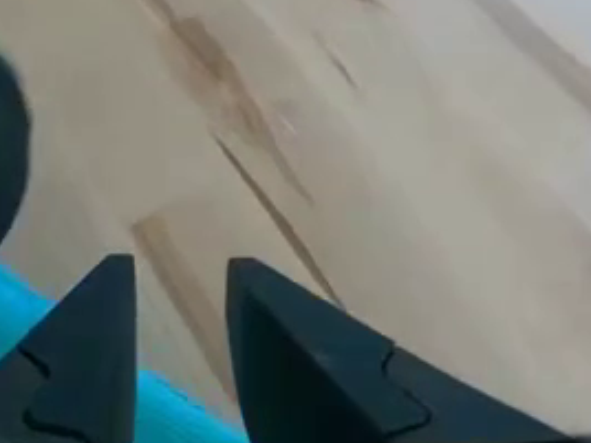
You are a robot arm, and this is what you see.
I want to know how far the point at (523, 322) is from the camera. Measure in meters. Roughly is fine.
0.25 m or so.
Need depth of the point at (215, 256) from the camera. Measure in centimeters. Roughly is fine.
I'd say 24 cm.
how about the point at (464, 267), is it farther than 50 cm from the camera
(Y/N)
N
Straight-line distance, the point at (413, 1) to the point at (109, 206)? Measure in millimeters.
Around 145 mm, point to point.
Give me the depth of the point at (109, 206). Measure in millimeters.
238 mm, roughly.
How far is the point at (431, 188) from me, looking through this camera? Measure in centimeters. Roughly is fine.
26 cm from the camera.
